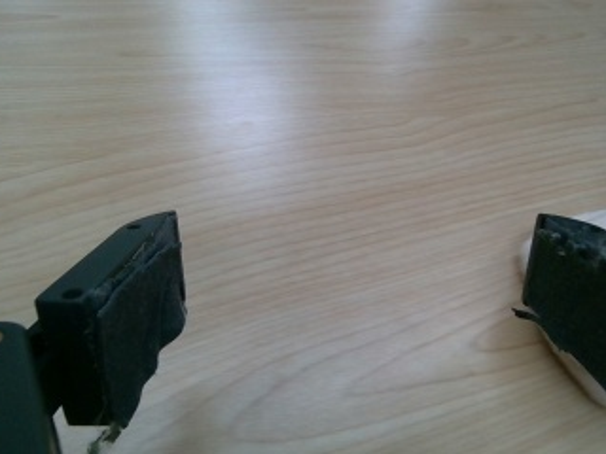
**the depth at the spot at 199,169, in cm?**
18.6

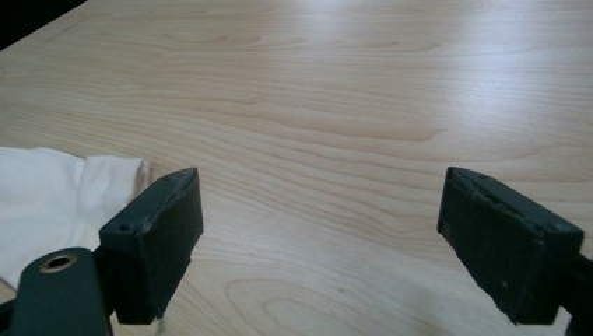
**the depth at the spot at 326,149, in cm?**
19.0

